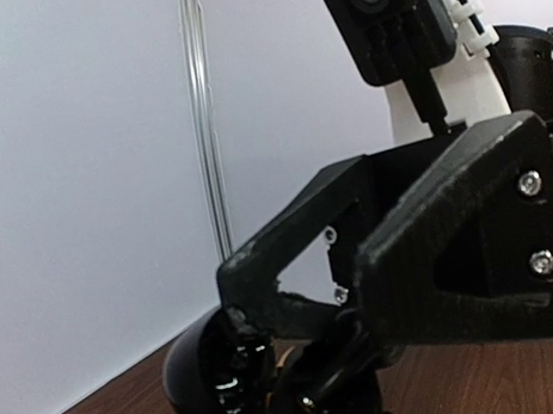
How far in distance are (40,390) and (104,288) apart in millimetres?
220

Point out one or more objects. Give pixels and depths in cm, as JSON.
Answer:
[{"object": "dark earbud", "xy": [339, 369], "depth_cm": 7.4}]

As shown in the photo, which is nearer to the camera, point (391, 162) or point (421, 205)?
point (421, 205)

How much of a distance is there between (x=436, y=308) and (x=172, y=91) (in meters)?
0.882

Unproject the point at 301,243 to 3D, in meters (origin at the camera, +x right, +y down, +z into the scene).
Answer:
(0.007, 0.010, 0.105)

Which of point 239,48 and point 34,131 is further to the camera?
point 239,48

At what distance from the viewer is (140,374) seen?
2.111 feet

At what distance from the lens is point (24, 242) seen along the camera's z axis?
21.83 inches

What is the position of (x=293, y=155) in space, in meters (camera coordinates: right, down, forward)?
(0.034, -0.107, 0.837)

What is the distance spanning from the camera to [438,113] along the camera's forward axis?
0.419ft

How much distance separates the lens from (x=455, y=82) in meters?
0.128

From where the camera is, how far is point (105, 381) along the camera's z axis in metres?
0.638

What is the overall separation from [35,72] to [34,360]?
0.467m

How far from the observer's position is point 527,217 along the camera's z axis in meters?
0.088

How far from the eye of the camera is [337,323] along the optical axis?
89 mm

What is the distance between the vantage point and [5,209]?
1.743 ft

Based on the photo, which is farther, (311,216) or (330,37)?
(330,37)

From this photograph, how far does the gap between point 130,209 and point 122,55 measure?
0.309 meters
